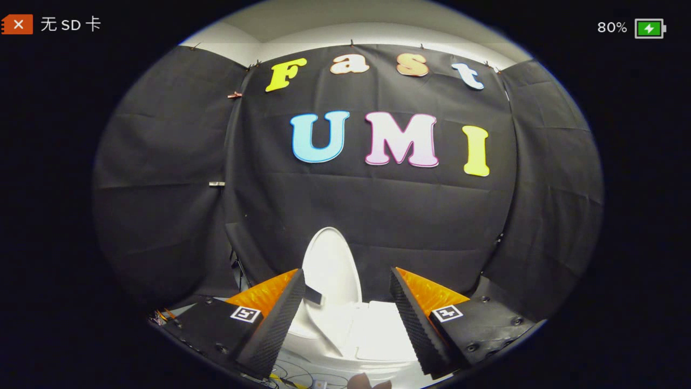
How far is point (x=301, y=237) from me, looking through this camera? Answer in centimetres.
roughly 102.2 cm
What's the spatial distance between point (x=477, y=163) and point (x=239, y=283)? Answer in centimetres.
roughly 199.6 cm
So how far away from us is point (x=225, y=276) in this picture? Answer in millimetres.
roughly 948 mm
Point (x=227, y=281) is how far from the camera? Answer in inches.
roughly 37.4 in
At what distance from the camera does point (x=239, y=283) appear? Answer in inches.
roughly 42.8 in
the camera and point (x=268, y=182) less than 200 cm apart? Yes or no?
yes
